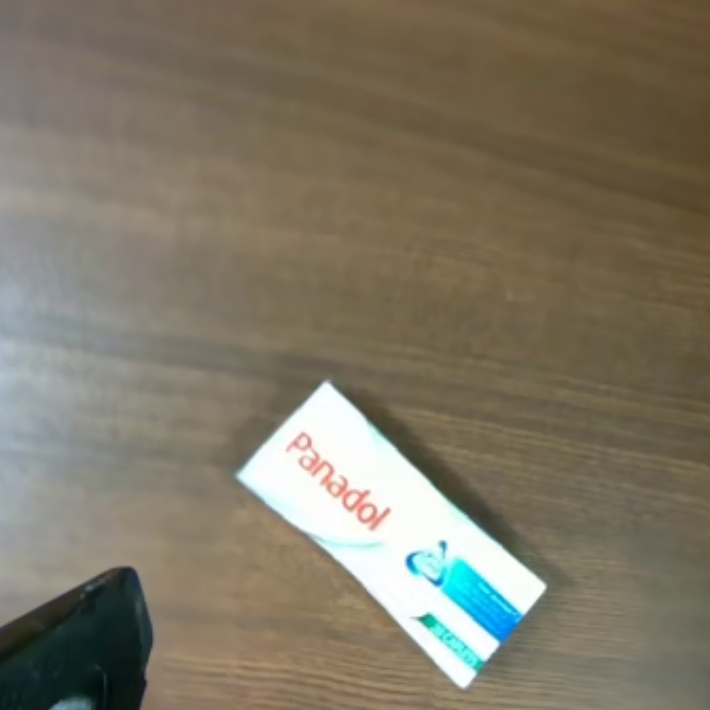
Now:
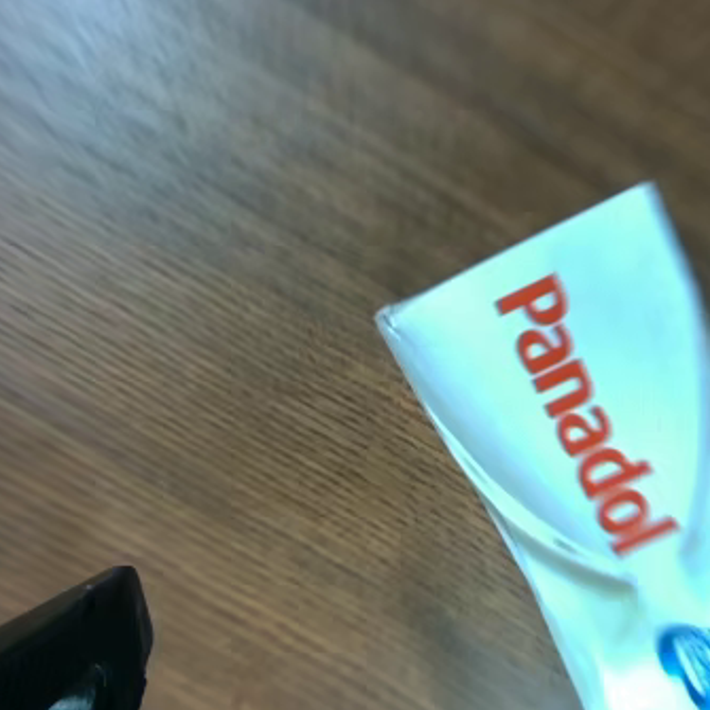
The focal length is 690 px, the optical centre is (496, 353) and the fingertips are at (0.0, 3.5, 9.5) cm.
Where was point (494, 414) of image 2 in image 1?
[297, 494]
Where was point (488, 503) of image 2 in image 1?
[309, 534]
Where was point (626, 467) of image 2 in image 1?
[360, 494]
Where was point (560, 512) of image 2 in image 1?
[340, 523]
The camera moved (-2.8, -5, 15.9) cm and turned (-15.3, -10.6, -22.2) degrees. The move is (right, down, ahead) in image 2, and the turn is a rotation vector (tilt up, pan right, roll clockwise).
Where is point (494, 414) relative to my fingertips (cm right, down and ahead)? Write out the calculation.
Match in image 1: (297, 494)
Lens distortion: small
With the camera's turn undone = (297, 494) rotated by (15.3, 10.6, 22.2) degrees = (426, 252)
Shift in y = 252 - 414 = -162 px
Pixels from centre = 252 - 353 = -101 px
Depth = (focal length * move down - pixels from centre * move ahead) / shift = (690 * (-5) - (-101) * 15.9) / (-162) = (-3450 - (-1605.9)) / (-162) = -1844.1 / (-162) = 11.4 cm
Right of the camera = (x - centre x) * depth / focal length = (494 - 496) * 11.4 / 690 = 0.0 cm
Down from the camera = (y - centre y) * depth / focal length = (414 - 353) * 11.4 / 690 = 1.0 cm
Offset = (right, down, depth) - fingertips = (0.0, 1.0, 11.4) - (0.0, 3.5, 9.5) = (0.0, -2.5, 1.9) cm
Between the fingers? no
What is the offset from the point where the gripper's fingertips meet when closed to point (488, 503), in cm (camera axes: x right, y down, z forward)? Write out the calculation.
Match in image 1: (309, 534)
Lens distortion: small
With the camera's turn undone = (309, 534) rotated by (15.3, 10.6, 22.2) degrees = (425, 292)
Shift in y = 292 - 503 = -211 px
Pixels from centre = 292 - 353 = -61 px
Depth = (focal length * move down - pixels from centre * move ahead) / shift = (690 * (-5) - (-61) * 15.9) / (-211) = (-3450 - (-969.9)) / (-211) = -2480.1 / (-211) = 11.8 cm
Right of the camera = (x - centre x) * depth / focal length = (488 - 496) * 11.8 / 690 = -0.1 cm
Down from the camera = (y - centre y) * depth / focal length = (503 - 353) * 11.8 / 690 = 2.6 cm
Offset = (right, down, depth) - fingertips = (-0.1, 2.6, 11.8) - (0.0, 3.5, 9.5) = (-0.1, -0.9, 2.3) cm
Between the fingers? no
